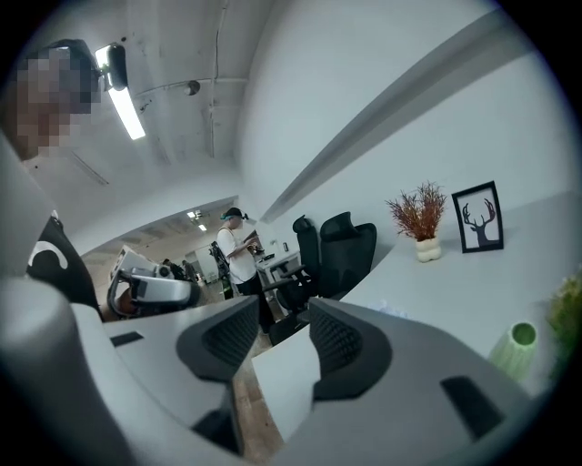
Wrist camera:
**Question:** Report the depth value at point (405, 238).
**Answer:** 63.1 cm

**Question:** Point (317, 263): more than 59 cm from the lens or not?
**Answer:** yes

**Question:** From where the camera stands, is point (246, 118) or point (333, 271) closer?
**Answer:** point (333, 271)

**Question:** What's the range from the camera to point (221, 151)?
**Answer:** 243.1 cm

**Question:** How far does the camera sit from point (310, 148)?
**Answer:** 94.3 cm

